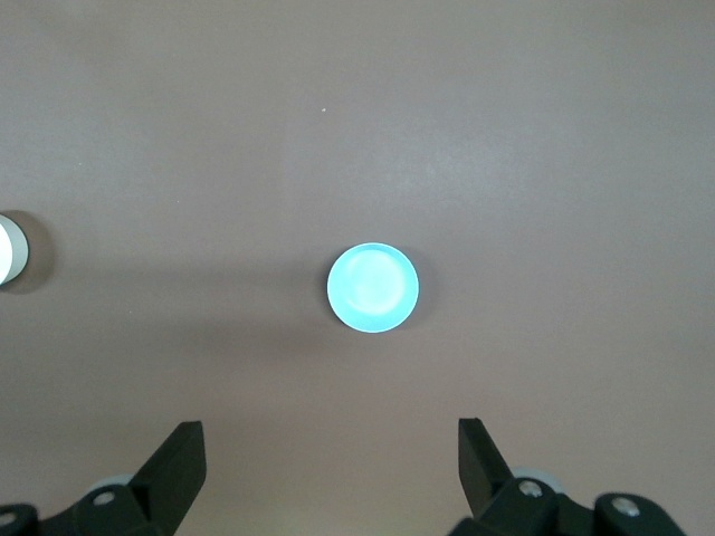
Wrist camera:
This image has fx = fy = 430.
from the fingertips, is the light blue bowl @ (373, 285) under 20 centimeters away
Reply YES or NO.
NO.
